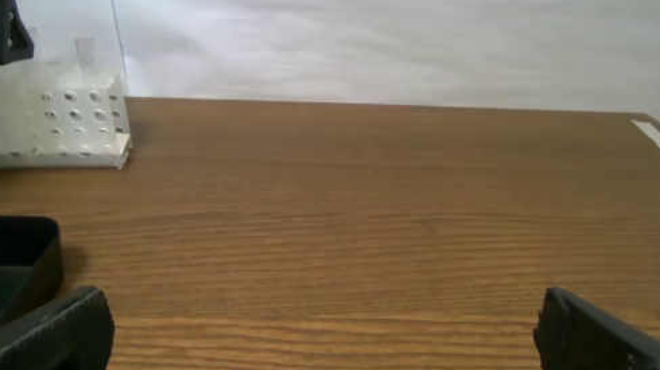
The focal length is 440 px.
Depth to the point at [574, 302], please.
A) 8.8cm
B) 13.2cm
A) 8.8cm
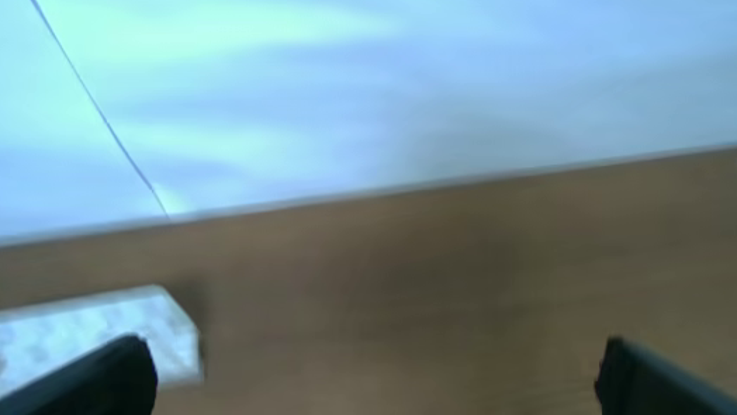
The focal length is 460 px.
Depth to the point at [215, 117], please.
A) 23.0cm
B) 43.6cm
B) 43.6cm
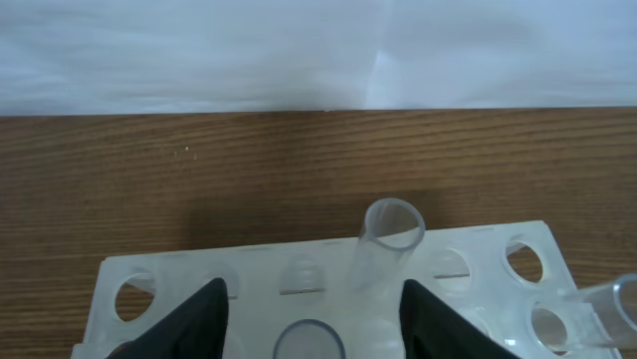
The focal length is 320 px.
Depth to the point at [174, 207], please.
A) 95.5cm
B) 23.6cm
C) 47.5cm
B) 23.6cm
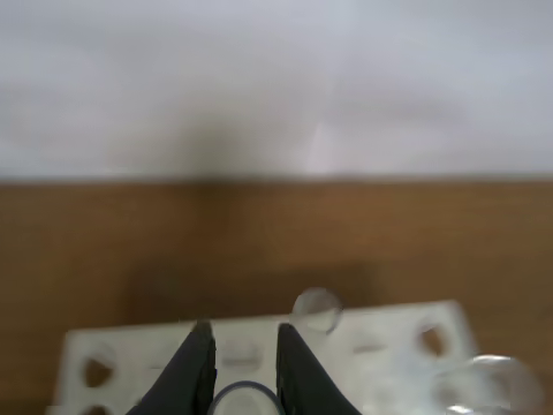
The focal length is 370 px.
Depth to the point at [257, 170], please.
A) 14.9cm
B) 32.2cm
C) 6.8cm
B) 32.2cm
